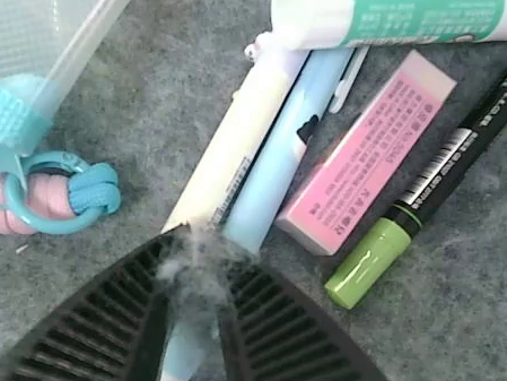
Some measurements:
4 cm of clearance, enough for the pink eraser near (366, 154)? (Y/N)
Y
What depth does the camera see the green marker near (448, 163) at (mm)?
143 mm
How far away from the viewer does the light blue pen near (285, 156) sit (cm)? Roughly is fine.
14 cm
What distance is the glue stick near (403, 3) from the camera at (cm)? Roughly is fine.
13 cm
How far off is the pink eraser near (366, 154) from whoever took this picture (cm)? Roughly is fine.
14 cm
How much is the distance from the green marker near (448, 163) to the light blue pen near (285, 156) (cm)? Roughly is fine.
5 cm
